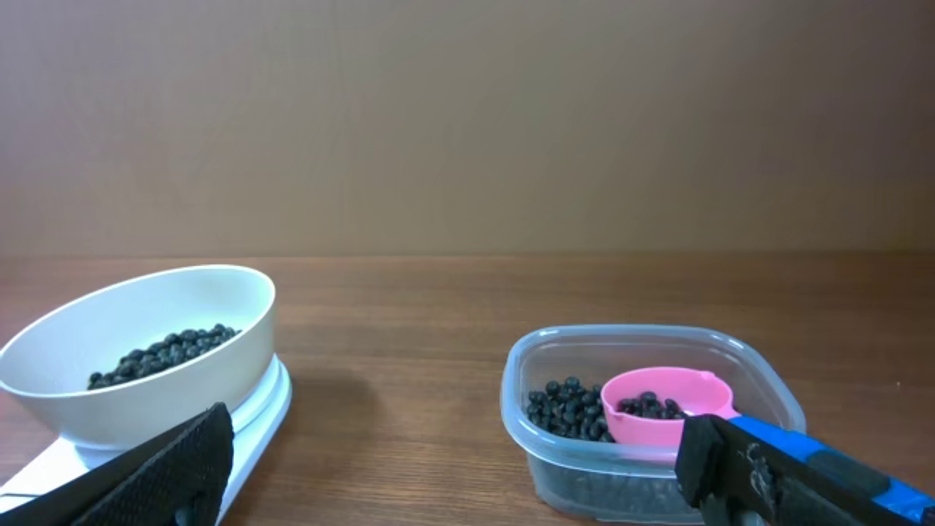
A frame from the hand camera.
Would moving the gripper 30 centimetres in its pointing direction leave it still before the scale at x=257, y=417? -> no
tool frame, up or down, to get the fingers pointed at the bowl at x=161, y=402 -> down
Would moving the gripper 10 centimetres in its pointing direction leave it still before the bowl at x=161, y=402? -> yes
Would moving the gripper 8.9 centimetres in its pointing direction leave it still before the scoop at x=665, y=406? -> yes
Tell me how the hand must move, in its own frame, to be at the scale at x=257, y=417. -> left: 149 millimetres, down: 171 millimetres, forward: 189 millimetres
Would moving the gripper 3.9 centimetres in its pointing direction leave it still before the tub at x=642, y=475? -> yes
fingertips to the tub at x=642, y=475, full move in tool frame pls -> right: 87 millimetres, down: 119 millimetres, forward: 95 millimetres
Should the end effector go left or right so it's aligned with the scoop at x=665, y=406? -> right
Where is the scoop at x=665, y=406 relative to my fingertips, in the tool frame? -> right: 131 millimetres, down: 142 millimetres, forward: 169 millimetres
